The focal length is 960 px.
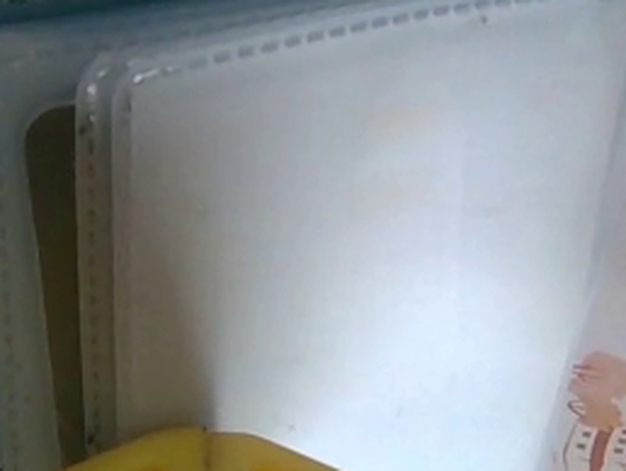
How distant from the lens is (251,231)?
0.08 m

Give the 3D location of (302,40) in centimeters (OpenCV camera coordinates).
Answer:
(-0.1, -1.5, 7.5)

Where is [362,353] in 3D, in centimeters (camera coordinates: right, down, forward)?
(0.5, 1.2, 9.9)

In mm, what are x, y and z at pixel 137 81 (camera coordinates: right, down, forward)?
(-13, -11, 68)

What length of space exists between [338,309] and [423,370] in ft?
0.06

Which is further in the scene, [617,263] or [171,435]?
[617,263]

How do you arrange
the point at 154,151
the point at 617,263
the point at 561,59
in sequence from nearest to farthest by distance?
the point at 154,151
the point at 561,59
the point at 617,263

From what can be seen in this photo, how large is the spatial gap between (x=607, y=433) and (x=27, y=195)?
86 millimetres

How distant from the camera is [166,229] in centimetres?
7.7

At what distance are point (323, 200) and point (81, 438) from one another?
0.100 feet

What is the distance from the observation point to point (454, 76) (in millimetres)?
86

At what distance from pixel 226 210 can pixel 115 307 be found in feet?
0.04

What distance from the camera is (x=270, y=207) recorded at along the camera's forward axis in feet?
0.27

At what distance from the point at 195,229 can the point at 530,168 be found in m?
0.04

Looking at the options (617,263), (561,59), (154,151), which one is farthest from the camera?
(617,263)

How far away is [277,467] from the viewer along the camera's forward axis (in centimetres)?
8.5

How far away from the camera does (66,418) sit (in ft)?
0.28

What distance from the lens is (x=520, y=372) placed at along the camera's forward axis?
11.7 cm

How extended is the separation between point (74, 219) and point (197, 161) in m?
0.01

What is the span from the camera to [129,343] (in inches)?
3.19

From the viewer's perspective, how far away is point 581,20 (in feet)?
0.30

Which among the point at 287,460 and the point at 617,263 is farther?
the point at 617,263
